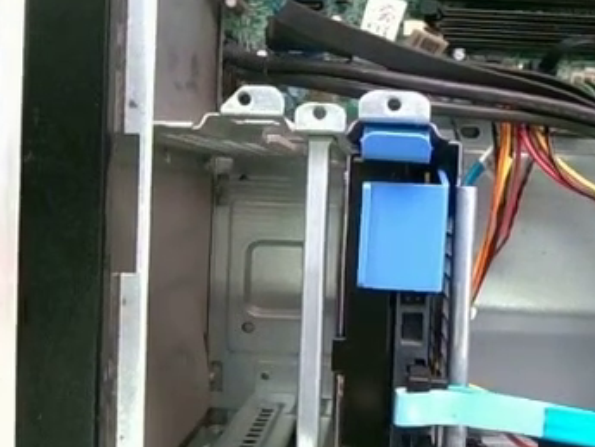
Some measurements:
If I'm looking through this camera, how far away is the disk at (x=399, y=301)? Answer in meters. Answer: 0.170 meters
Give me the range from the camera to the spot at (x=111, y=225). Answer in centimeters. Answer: 16.0 centimeters
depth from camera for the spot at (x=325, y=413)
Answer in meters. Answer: 0.175 meters
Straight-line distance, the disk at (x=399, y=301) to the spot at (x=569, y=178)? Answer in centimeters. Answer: 10.3 centimeters
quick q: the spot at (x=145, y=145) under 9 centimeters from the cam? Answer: no
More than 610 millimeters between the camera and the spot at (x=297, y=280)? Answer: no
